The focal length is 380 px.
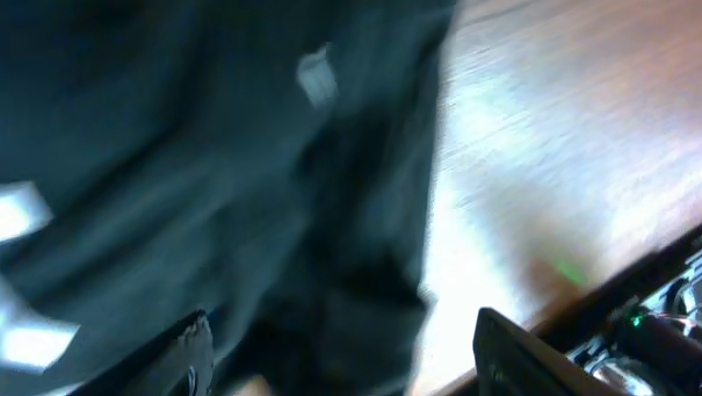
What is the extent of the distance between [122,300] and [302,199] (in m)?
0.097

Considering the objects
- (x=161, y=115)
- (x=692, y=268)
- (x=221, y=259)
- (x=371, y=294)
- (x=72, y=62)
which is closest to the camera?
(x=72, y=62)

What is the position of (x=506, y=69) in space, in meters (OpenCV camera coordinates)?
(0.088, -0.073, 0.213)

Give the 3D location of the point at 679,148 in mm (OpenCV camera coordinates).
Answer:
(289, -44, 331)

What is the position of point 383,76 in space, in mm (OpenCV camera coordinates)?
(16, -59, 183)

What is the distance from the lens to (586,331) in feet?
1.211

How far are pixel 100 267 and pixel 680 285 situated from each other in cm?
51.7

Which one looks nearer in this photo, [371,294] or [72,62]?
[72,62]

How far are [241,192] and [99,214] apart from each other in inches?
2.32

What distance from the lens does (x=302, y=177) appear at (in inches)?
7.56

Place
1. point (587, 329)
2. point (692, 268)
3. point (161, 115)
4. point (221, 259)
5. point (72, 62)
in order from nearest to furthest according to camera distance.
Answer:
1. point (72, 62)
2. point (161, 115)
3. point (221, 259)
4. point (587, 329)
5. point (692, 268)

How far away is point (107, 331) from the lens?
0.177 metres

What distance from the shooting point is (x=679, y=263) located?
412 millimetres

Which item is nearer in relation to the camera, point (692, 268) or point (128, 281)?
point (128, 281)

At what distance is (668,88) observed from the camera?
0.942 ft

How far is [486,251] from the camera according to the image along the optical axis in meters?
0.278

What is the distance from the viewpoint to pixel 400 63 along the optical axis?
0.602ft

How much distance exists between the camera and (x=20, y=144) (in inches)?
5.28

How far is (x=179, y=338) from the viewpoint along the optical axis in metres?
0.077

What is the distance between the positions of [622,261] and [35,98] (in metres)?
0.471

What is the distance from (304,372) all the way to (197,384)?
163 mm

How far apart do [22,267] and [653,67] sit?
0.389m
